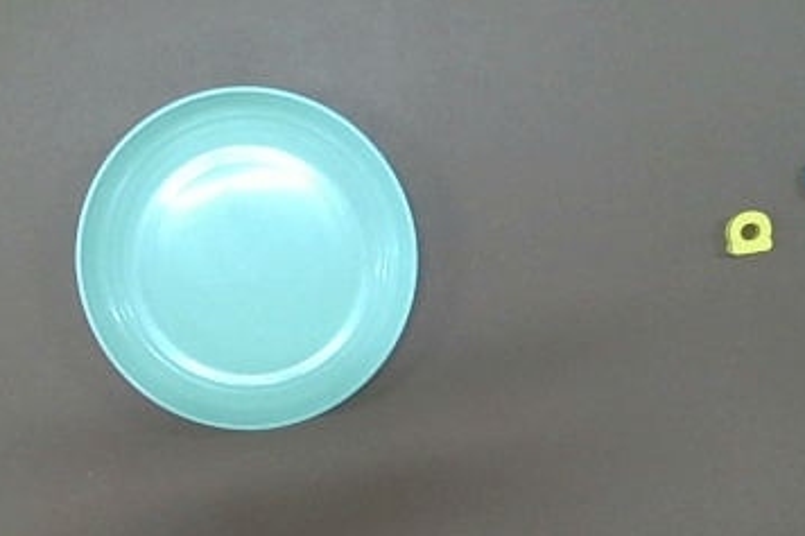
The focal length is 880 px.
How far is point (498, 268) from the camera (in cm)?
52.9
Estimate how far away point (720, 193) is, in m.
0.517
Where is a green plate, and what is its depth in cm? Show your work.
Location: (249, 258)
Opposite edges: (246, 87), (246, 430)
Size in pixels = 430 − 87 = 343 px
Actual size ≈ 20.0 cm
Distance from the camera = focal length × actual size ÷ size in pixels = 880 × 20.0 ÷ 343 = 51.3 cm
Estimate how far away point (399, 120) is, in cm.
51.5
